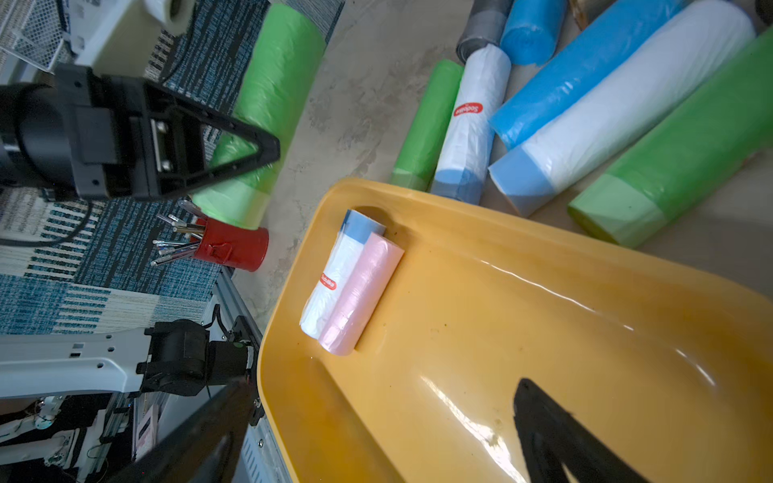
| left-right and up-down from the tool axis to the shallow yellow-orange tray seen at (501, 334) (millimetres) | 96 to the right, then 73 down |
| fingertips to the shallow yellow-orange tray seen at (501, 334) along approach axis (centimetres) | 10.2 |
